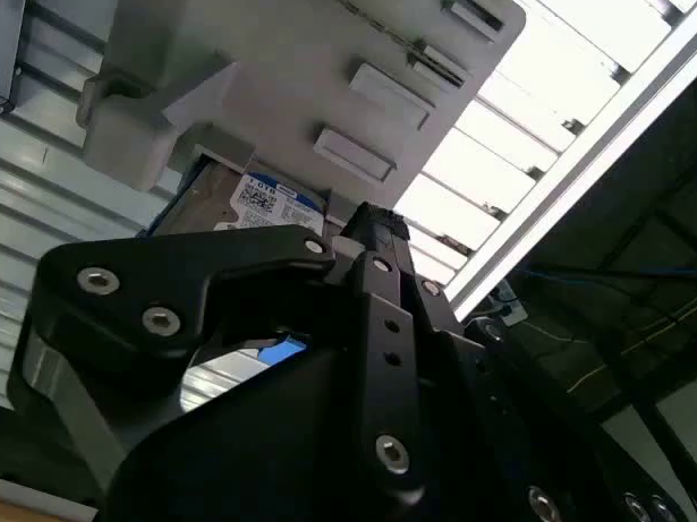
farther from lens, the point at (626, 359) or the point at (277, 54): the point at (626, 359)
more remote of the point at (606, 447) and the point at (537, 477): the point at (606, 447)
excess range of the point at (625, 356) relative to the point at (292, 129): 1.18m
